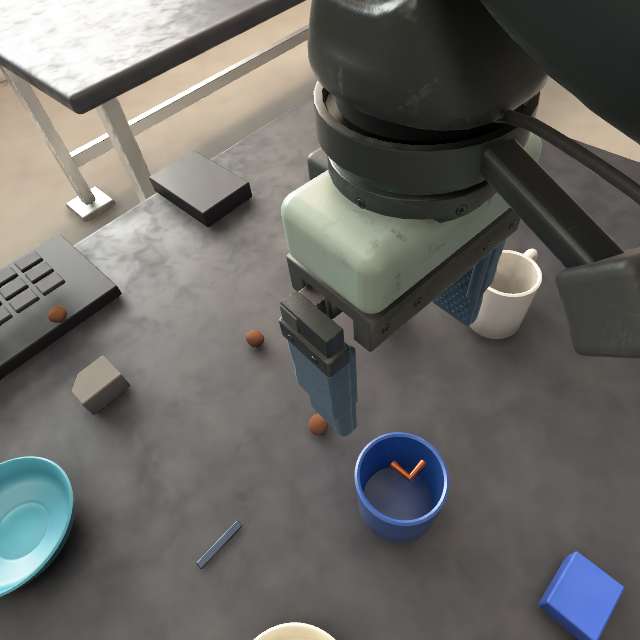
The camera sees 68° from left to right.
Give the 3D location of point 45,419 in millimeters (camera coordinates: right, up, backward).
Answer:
(-307, -111, -528)

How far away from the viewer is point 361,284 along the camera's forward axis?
0.154 meters

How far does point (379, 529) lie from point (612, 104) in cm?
38.1

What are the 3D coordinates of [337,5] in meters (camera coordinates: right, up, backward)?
(0.004, 0.078, -0.117)

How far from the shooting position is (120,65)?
1044mm

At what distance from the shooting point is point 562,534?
0.417m

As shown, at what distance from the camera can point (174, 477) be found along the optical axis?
1.563ft

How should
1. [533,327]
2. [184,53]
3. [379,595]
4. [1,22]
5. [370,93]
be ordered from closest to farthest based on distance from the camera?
[370,93], [379,595], [533,327], [184,53], [1,22]

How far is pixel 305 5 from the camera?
3004 mm

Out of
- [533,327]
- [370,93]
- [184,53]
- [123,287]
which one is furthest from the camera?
[184,53]

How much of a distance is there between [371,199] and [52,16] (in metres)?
1.523

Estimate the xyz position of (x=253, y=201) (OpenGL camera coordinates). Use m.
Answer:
(-0.102, 0.182, -0.726)

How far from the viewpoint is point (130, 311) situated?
0.613 metres

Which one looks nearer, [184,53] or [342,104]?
[342,104]

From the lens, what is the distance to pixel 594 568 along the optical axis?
0.378 metres

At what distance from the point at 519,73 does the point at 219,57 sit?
9.779 feet

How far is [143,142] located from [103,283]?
184.8 centimetres

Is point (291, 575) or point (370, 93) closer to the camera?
point (370, 93)

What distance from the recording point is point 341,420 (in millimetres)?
235

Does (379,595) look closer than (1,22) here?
Yes

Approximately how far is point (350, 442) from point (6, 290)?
45.8cm

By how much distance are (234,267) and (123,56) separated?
0.751 m

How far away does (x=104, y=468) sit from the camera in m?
0.488
